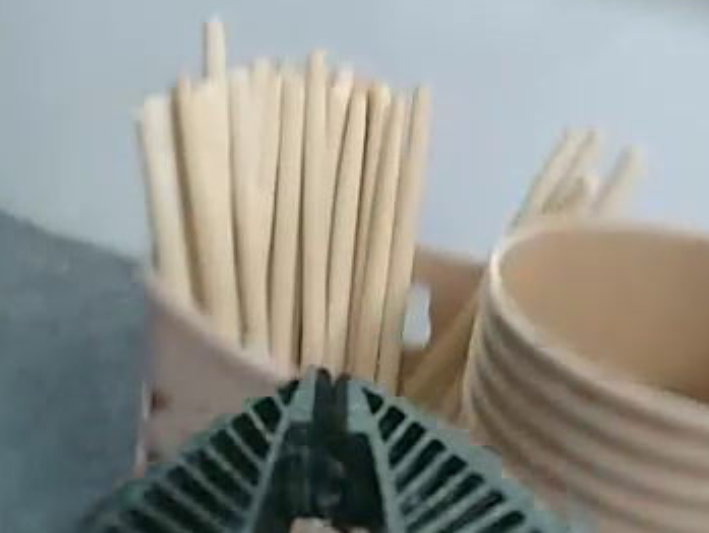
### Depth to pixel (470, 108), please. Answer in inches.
16.6

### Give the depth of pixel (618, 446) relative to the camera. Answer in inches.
5.6

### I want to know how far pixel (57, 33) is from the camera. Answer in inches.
18.8

